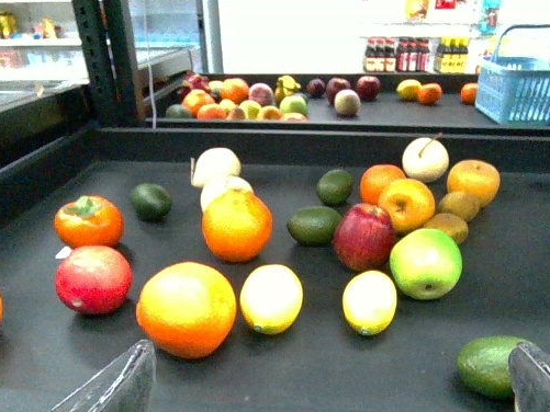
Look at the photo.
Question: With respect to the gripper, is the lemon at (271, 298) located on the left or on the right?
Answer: left

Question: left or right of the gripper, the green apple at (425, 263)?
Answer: right

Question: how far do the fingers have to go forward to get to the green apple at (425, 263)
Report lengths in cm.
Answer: approximately 37.3 cm

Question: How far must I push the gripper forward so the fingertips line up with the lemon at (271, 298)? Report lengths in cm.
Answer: approximately 31.2 cm

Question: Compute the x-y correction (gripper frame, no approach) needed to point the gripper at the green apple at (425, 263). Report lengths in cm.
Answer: 14.9 cm right; 19.4 cm down

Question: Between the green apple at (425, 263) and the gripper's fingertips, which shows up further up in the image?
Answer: the green apple at (425, 263)

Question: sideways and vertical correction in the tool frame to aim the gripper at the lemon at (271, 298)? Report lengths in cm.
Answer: 3.1 cm left; 20.2 cm down

